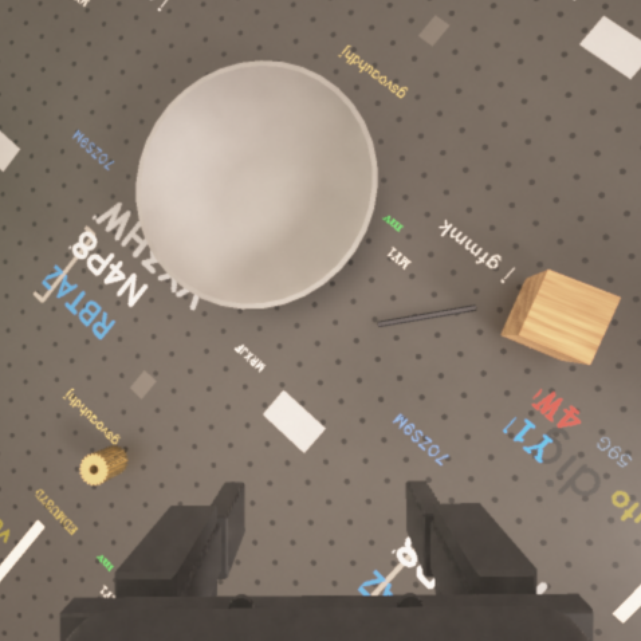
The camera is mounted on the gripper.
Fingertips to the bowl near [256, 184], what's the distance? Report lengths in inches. 8.2 in
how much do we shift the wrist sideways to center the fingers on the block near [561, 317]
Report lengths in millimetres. right 122 mm
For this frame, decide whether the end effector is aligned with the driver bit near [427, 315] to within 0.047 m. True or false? false
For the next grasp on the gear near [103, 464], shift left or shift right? left
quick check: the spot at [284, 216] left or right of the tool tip left
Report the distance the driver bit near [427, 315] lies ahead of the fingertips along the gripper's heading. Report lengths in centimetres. 11.0 cm
